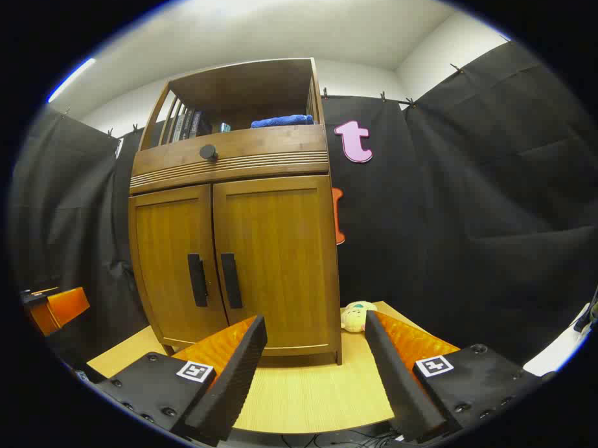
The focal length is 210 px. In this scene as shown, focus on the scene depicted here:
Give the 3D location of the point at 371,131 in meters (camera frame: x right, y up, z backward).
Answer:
(0.432, 0.641, -1.086)

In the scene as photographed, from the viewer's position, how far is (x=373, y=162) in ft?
3.540

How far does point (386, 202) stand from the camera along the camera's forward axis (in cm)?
106.8

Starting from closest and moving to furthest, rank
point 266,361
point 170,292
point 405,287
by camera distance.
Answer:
point 170,292 → point 266,361 → point 405,287

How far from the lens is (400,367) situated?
0.209 ft

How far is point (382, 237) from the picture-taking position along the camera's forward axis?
1066 mm

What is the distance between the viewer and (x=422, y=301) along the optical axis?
1003 mm

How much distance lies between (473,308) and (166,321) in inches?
48.98

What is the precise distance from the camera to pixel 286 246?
456 millimetres

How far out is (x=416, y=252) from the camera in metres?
1.034

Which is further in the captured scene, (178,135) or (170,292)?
(178,135)

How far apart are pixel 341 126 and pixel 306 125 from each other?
73.5 centimetres

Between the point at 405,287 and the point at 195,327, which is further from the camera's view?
the point at 405,287

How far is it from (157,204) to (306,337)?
0.545 metres

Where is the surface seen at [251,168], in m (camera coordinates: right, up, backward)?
(-0.112, 0.145, -0.453)

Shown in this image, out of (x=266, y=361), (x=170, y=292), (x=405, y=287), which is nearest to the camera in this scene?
(x=170, y=292)

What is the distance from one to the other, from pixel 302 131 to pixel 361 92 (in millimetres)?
1112

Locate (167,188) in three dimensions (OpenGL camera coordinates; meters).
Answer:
(-0.336, 0.105, -0.443)

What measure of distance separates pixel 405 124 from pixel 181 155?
1.299m

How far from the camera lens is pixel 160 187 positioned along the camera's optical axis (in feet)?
1.441

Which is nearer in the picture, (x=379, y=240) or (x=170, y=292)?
(x=170, y=292)

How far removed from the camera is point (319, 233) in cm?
45.8

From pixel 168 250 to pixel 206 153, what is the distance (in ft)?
0.917
